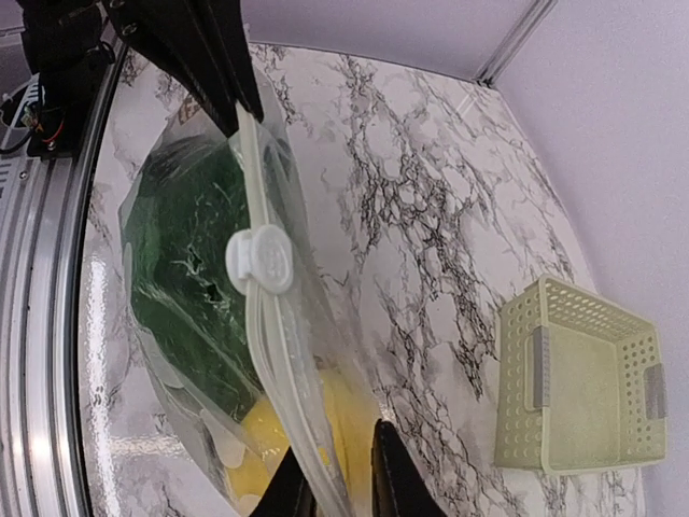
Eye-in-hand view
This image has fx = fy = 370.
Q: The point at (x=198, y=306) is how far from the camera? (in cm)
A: 11.1
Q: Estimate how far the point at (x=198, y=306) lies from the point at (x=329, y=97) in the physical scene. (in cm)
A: 45.2
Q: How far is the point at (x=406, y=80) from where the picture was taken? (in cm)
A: 57.9
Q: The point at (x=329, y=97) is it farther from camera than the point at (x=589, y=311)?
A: yes
